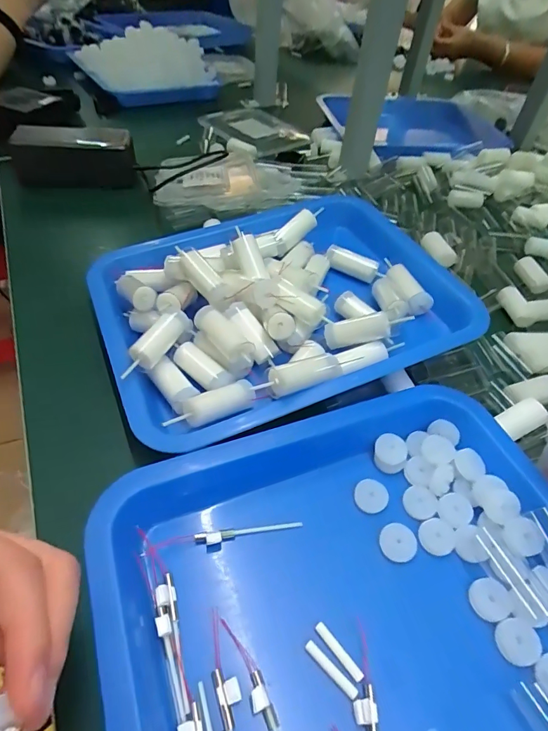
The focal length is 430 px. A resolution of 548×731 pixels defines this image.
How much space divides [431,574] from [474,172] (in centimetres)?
57.6

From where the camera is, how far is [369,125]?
1.863ft

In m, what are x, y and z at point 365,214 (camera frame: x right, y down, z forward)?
(0.094, -0.156, 0.443)

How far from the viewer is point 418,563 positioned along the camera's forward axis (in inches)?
9.75

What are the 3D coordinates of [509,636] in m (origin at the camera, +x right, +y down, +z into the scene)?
(0.124, 0.142, 0.224)

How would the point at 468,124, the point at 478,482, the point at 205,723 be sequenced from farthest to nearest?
the point at 468,124 → the point at 478,482 → the point at 205,723

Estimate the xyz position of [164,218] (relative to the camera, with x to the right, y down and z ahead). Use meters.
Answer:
(-0.123, -0.165, 0.480)

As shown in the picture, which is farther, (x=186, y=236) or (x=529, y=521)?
(x=186, y=236)

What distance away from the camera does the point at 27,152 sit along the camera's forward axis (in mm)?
491

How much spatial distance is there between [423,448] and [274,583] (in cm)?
13.3

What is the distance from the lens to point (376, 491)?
0.27 meters

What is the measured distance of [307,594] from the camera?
232 mm

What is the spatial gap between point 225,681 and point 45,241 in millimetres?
514

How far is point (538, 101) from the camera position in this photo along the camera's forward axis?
675 millimetres

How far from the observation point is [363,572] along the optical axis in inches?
9.57

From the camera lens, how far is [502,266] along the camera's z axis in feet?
1.62

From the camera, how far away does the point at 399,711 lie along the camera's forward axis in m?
0.20

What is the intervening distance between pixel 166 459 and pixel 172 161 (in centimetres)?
44.8

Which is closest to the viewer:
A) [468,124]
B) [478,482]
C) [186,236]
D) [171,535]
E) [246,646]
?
[246,646]

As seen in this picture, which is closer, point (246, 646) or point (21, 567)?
point (21, 567)

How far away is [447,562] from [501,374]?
164 mm

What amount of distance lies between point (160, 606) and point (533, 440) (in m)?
0.27

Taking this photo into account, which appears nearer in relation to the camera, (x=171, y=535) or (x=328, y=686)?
(x=328, y=686)
